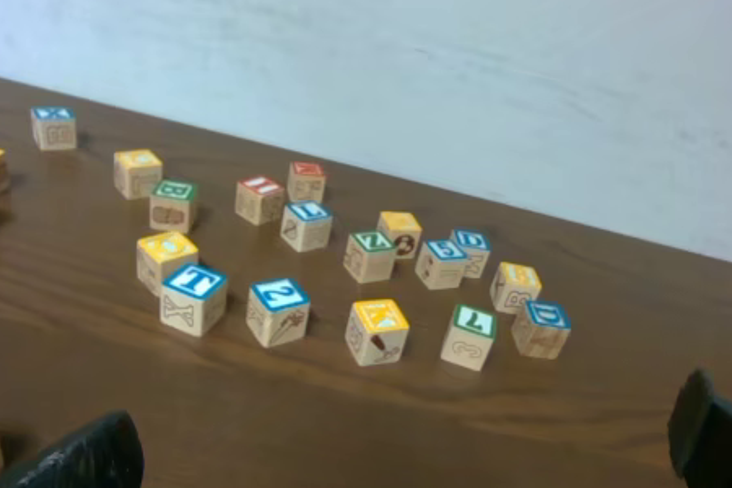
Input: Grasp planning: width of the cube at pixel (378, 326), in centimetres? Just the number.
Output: 4.2
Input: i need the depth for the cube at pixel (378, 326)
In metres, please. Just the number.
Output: 0.333
